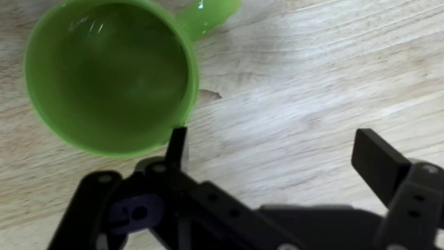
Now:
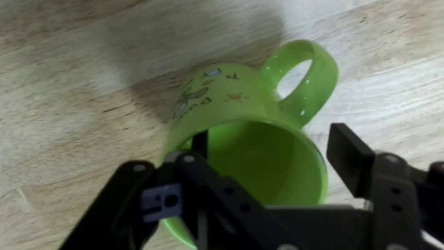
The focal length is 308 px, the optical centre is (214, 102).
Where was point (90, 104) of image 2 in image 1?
[19, 30]
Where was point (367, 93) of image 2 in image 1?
[293, 30]
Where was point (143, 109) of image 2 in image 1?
hidden
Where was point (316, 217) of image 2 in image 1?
on the gripper
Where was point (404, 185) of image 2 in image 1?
on the gripper
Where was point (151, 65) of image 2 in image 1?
out of view
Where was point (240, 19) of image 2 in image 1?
out of view
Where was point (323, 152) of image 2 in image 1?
[254, 93]
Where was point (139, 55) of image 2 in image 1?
out of view
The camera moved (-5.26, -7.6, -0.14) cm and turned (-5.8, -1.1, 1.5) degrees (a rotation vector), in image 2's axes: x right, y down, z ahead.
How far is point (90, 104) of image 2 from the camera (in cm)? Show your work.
In image 1: (19, 30)
Lens distortion: small
Without the rotation = (19, 30) rotated by (5.8, 1.1, -1.5) degrees = (20, 3)
Parallax in y = 3 - 104 = -101 px
Pixels from centre = 3 - 102 = -99 px
Depth = (focal length * move down - pixels from centre * move ahead) / parallax = (308 * (-7.6) - (-99) * (-0.14)) / (-101) = (-2340.8 - 13.86) / (-101) = -2354.66 / (-101) = 23.3 cm
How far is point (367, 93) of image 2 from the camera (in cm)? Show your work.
In image 1: (293, 30)
Lens distortion: small
Without the rotation = (293, 30) rotated by (5.8, 1.1, -1.5) degrees = (299, -6)
Parallax in y = -6 - 93 = -99 px
Pixels from centre = -6 - 102 = -108 px
Depth = (focal length * move down - pixels from centre * move ahead) / parallax = (308 * (-7.6) - (-108) * (-0.14)) / (-99) = (-2340.8 - 15.12) / (-99) = -2355.92 / (-99) = 23.8 cm
